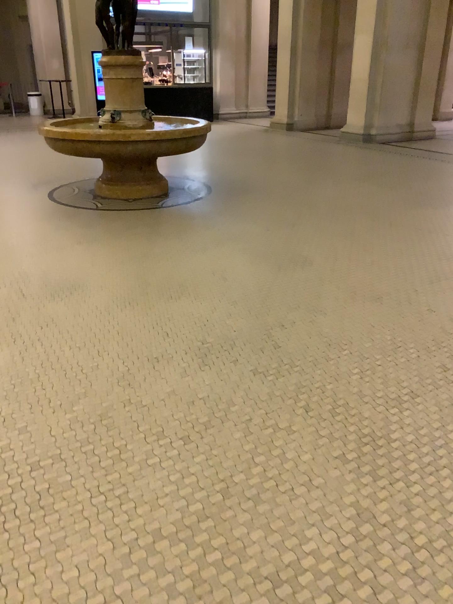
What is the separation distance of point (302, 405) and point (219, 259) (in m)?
1.90

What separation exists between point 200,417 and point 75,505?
2.03ft

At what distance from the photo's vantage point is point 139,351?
2619 mm

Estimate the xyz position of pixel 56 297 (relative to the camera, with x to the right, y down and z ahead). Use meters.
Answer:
(-1.09, 0.01, 3.25)

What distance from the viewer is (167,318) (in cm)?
296

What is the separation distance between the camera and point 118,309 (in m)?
3.08

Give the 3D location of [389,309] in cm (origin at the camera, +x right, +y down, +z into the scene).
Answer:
(101, 8, 308)

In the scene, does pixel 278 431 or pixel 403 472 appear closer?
pixel 403 472

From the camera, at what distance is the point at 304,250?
162 inches

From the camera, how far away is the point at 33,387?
7.64ft

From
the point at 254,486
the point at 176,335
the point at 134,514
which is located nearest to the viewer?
the point at 134,514

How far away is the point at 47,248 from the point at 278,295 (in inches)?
81.5

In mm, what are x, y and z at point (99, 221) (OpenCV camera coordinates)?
(-1221, -711, 4844)

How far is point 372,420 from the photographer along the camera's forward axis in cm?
211

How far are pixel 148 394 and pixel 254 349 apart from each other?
642 millimetres

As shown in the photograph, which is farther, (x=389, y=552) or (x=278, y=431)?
(x=278, y=431)

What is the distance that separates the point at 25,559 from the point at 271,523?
761 millimetres

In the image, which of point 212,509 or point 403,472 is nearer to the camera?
point 212,509

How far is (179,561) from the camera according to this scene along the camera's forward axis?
150 cm

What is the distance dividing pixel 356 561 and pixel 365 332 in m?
1.49

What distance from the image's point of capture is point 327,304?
10.3ft

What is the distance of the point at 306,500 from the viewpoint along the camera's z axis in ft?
5.63

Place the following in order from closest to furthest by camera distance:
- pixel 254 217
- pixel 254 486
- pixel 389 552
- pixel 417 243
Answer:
1. pixel 389 552
2. pixel 254 486
3. pixel 417 243
4. pixel 254 217
